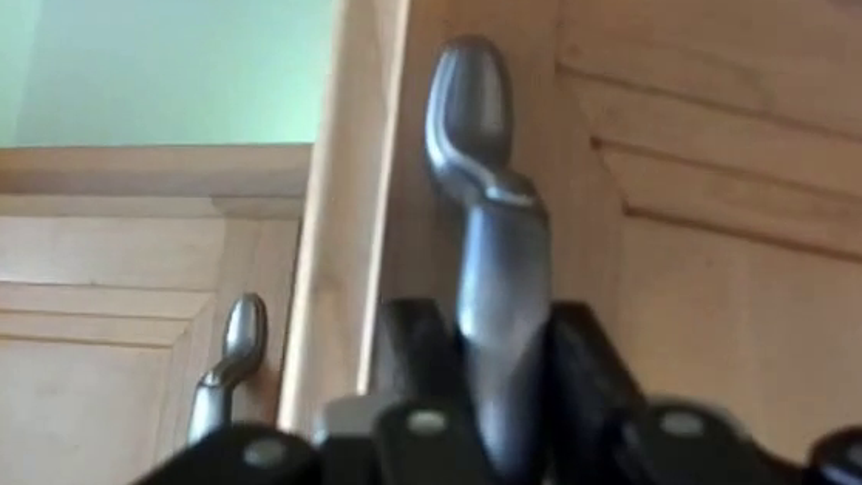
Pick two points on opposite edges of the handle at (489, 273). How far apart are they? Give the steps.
True span ~ 1.3 cm
Opposite edges: (457, 279), (550, 262)
Span in pixels = sqrt((550 - 457)**2 + (279 - 262)**2) = 95 px
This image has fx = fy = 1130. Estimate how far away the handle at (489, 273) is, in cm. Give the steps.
Distance from the camera = focal length * true span / span in pixels = 1130 * 1.3 / 95 = 15.5 cm
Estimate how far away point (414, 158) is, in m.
0.185
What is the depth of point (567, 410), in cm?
15.3
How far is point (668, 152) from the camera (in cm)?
20.1
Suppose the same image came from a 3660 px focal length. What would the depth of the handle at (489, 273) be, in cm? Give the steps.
Distance from the camera = focal length * true span / span in pixels = 3660 * 1.3 / 95 = 50.1 cm
